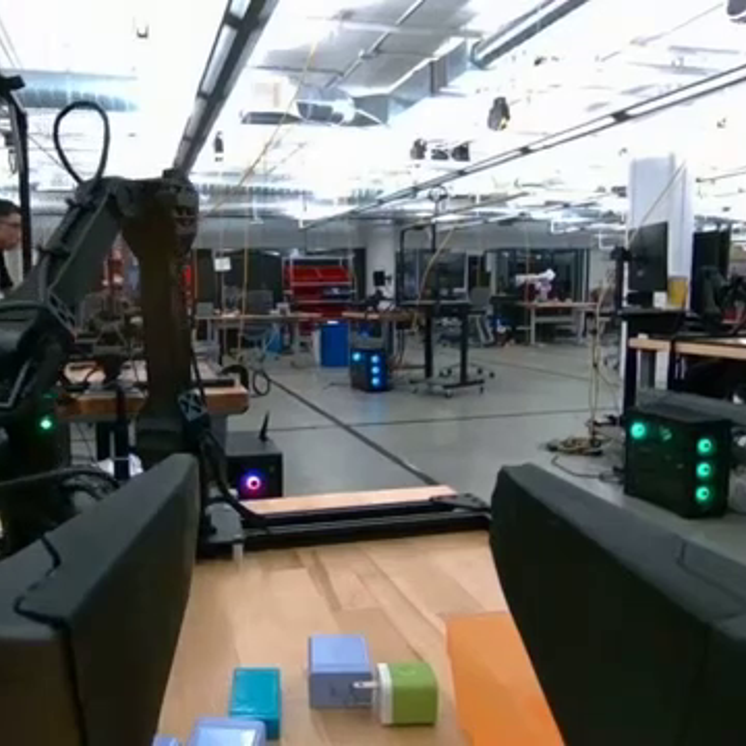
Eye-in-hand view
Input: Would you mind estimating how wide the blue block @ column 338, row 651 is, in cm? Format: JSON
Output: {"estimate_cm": 4.4}
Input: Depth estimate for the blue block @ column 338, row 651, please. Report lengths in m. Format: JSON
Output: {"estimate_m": 0.503}
